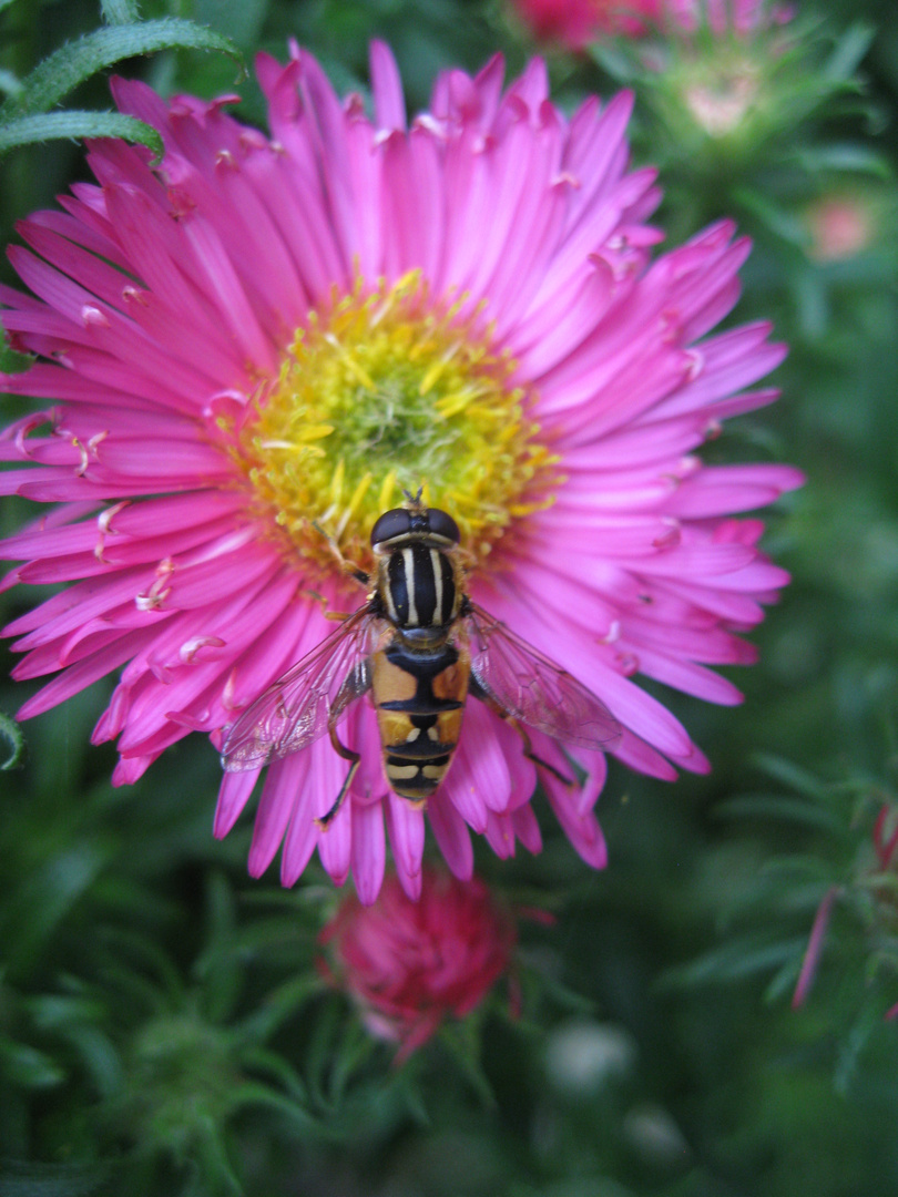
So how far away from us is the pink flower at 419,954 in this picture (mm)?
75 mm
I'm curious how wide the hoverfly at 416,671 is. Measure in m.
0.014 m
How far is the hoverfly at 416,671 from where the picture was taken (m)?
0.068 m
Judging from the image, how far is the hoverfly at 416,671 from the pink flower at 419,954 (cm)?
1.5 cm
